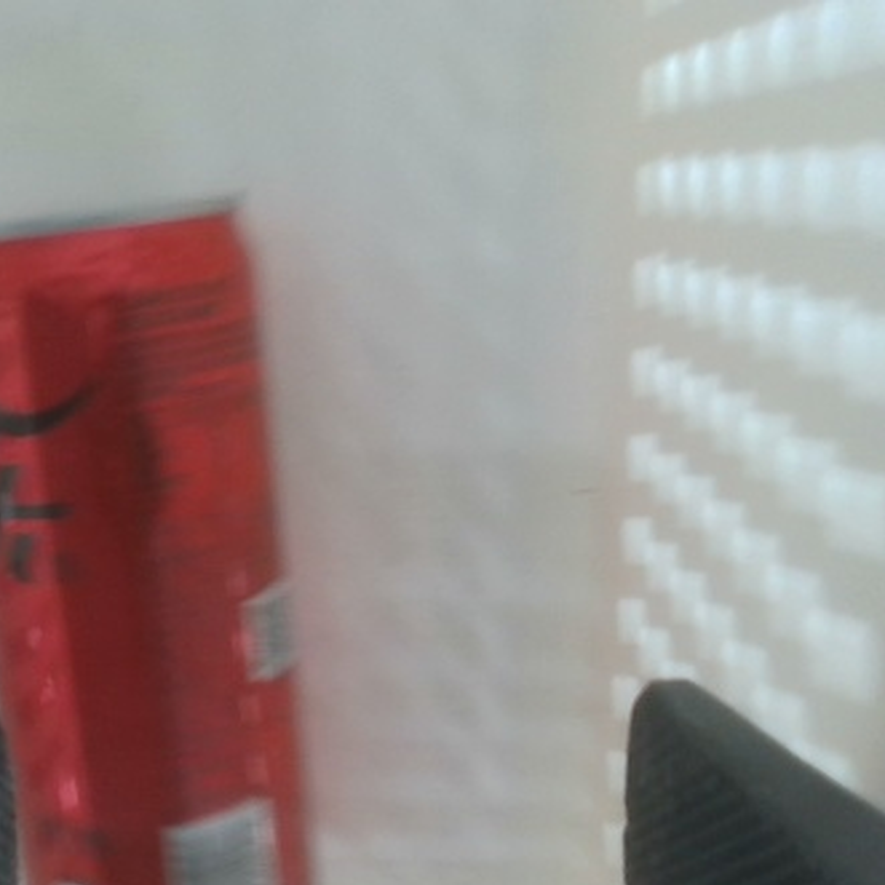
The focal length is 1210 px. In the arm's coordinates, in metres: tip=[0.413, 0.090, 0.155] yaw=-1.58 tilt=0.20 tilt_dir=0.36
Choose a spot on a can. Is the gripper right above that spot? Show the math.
Can: at (191, 632)
Spot straight below the gripper: (356, 513)
Error right in the image ≈ -0.025 m
Error up in the image ≈ -0.005 m
Image right, in the arm's axes = (cos(yaw), sin(yaw)) = (cos(-1.58), sin(-1.58)) = (-0.009, -1.000)
Image up, in the arm's axes = (-sin(yaw), cos(yaw)) = (1.000, -0.009)
Move = error right × image right + error up × image up = -0.025 × (-0.009, -1.000) + (-0.005) × (1.000, -0.009) = (-0.005, 0.025) m
Target = tip + move = (0.413, 0.090) + (-0.005, 0.025) = (0.408, 0.115) m
Length of the move = √((-0.005)² + 0.025²) = 0.025 m
Lined up (within 0.02 m)? 0.025 ≥ 0.02, so no
